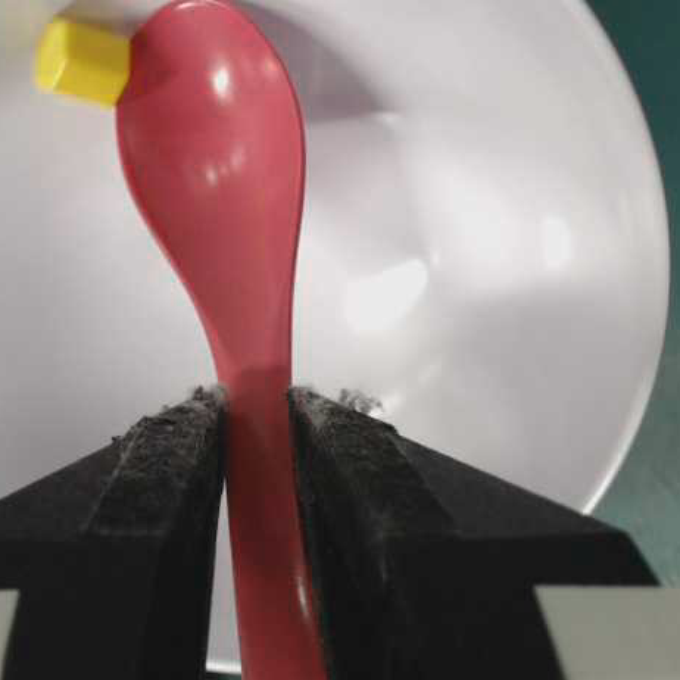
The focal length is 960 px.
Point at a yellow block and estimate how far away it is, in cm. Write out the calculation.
Position in the image: (83, 59)
Opposite edges: (38, 50), (128, 72)
Span in the image = √((128 − 38)² + (72 − 50)²) = 93 px
Real span ≈ 1.8 cm
Distance = focal length × real span ÷ span in the image = 960 × 1.8 ÷ 93 = 18.6 cm
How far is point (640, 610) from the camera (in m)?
0.075
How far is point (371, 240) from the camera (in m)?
0.213
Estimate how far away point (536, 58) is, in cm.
16.6
